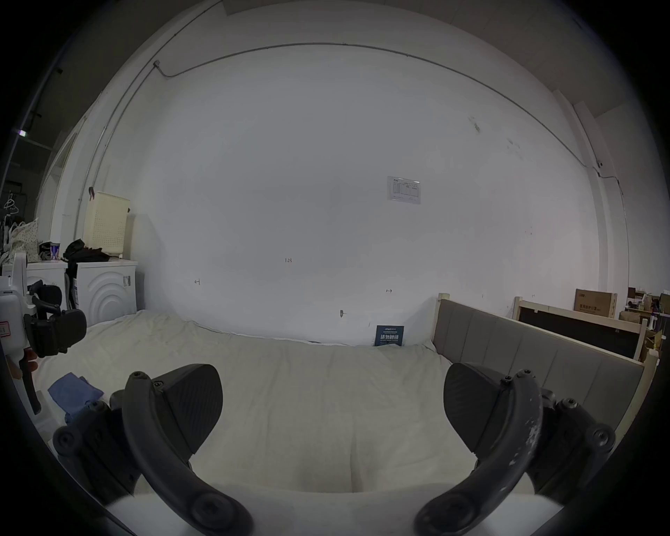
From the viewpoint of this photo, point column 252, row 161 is 1135 mm away.
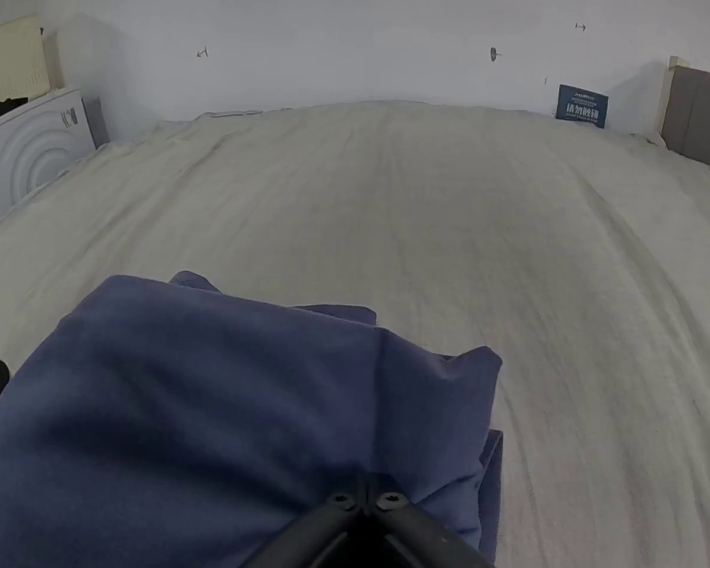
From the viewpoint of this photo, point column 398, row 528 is 66 mm away.
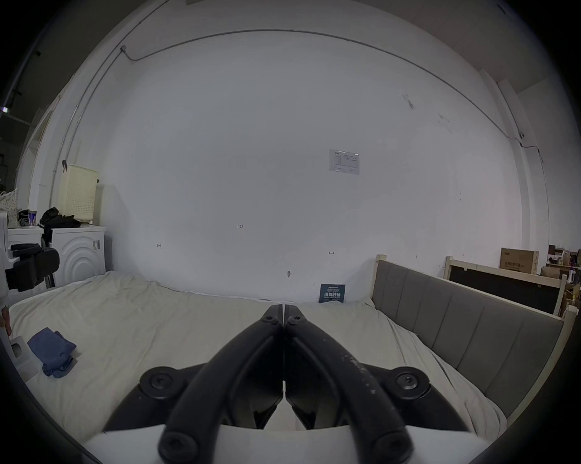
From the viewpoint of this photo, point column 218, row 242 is 1131 mm away.
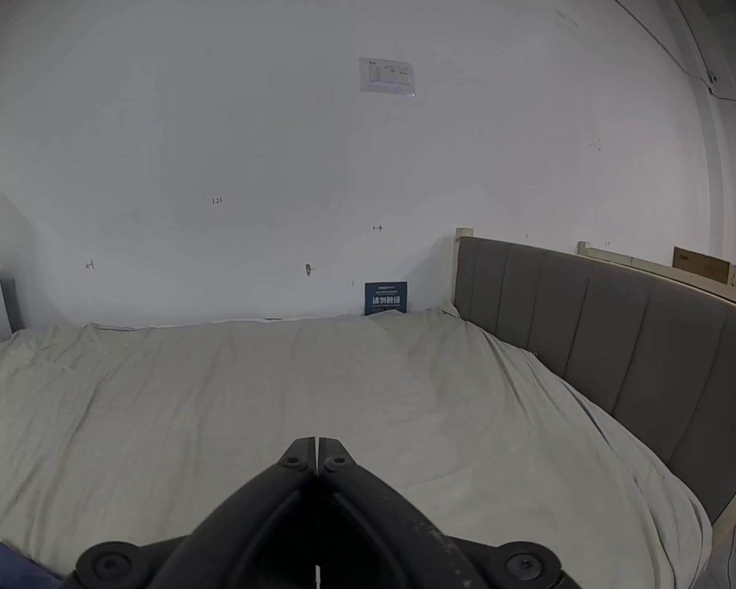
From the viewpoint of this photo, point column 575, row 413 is 468 mm away.
